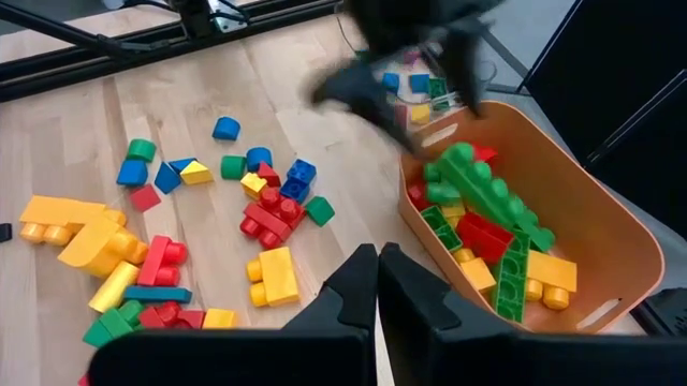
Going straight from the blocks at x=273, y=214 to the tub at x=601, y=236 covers 16 inches.
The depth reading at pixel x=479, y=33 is 11 inches.
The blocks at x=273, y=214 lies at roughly 18 inches from the camera.
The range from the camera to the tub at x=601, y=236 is 16 inches.
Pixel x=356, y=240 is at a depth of 19 inches.
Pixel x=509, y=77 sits 71 inches from the camera.
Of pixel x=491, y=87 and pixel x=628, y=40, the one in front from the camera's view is pixel x=628, y=40.
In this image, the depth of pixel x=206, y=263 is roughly 18 inches.
